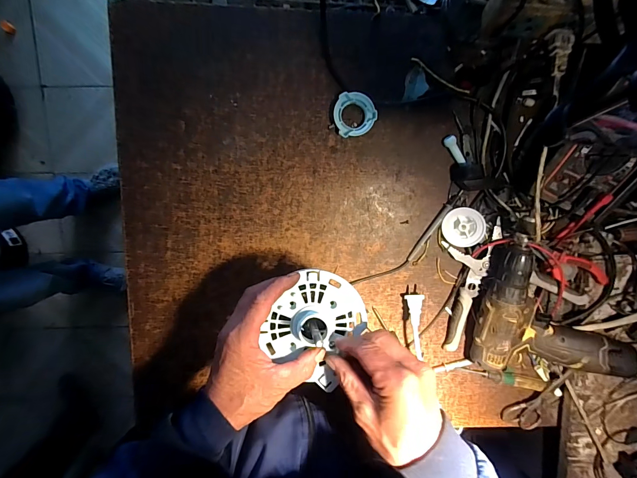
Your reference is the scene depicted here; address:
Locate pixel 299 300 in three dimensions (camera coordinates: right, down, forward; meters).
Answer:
(-0.020, 0.066, 0.346)

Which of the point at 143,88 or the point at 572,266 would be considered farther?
the point at 572,266

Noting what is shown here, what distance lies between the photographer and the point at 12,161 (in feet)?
3.80

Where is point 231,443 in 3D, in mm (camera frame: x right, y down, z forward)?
(-89, 209, 333)

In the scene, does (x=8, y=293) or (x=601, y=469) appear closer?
(x=601, y=469)

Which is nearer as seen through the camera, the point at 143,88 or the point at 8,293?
the point at 143,88

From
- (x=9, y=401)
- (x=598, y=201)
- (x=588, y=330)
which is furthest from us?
(x=9, y=401)

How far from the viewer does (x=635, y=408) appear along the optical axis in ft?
1.63

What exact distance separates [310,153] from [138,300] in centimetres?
31.4

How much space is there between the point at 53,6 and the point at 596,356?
5.791 ft

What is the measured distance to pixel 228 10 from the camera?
40.3cm

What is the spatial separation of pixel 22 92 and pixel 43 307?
0.79 m

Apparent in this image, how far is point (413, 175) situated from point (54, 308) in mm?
1480

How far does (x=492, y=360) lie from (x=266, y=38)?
1.720ft

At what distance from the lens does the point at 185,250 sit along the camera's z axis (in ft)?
1.47

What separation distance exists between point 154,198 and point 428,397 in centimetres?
39.4

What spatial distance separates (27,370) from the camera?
4.336 feet

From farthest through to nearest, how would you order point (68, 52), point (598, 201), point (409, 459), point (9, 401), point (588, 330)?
1. point (9, 401)
2. point (68, 52)
3. point (588, 330)
4. point (598, 201)
5. point (409, 459)

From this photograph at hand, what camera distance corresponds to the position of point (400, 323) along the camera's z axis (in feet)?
1.59

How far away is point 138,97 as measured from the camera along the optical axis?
0.41 meters

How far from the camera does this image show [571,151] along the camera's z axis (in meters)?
0.39

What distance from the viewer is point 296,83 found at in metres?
0.42

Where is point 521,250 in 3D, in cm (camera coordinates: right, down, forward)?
(25.5, 1.5, 41.1)
